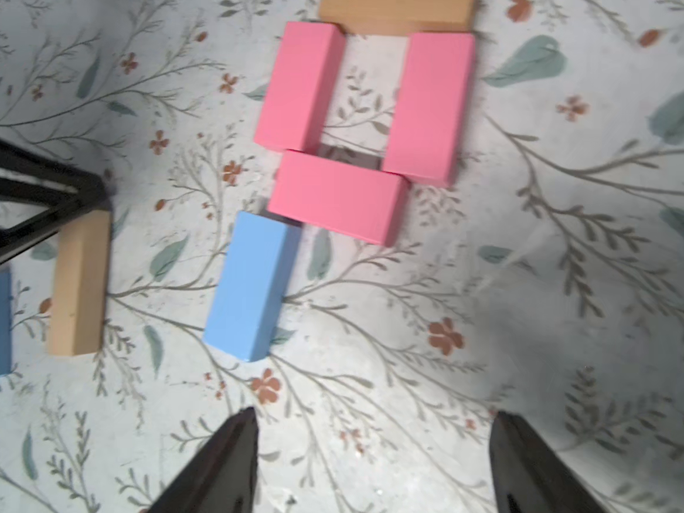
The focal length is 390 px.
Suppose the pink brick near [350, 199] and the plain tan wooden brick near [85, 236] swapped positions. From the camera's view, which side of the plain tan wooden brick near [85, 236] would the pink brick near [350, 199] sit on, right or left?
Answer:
Left
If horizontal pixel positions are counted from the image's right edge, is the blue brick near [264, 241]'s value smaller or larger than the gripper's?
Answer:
Larger
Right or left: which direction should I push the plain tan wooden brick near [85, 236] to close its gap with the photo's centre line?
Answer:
Right
